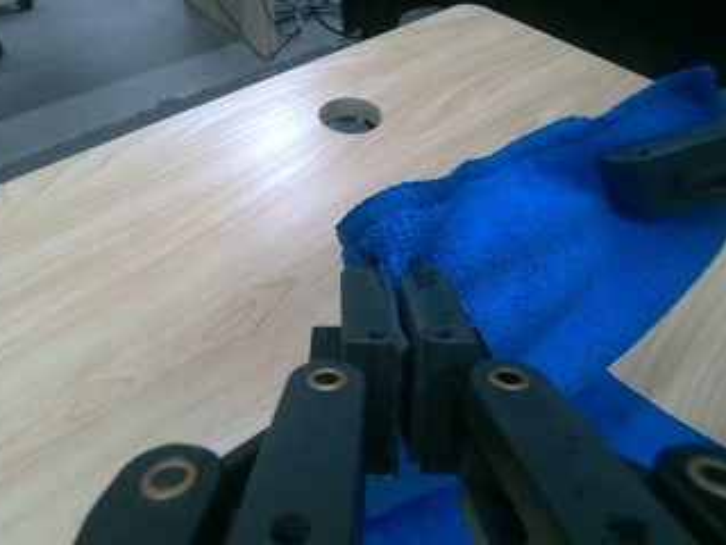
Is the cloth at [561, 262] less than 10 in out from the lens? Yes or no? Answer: Yes
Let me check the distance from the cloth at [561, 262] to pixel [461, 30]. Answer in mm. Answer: I get 429 mm.
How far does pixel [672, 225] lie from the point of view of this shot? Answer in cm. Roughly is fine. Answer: Estimated at 15 cm.
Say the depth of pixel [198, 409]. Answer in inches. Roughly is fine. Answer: 9 in or so.
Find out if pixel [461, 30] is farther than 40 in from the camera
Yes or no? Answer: No
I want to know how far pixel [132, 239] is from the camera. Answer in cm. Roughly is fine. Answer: Somewhere near 29 cm.
